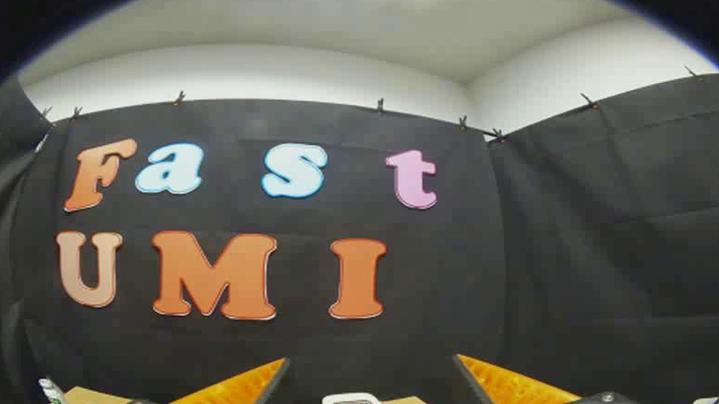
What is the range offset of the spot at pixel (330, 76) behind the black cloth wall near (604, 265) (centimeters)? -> That's about 97.5 cm.
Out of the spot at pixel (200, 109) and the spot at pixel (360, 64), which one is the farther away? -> My answer is the spot at pixel (360, 64).
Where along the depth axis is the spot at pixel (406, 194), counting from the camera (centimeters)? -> 105.5 cm from the camera.
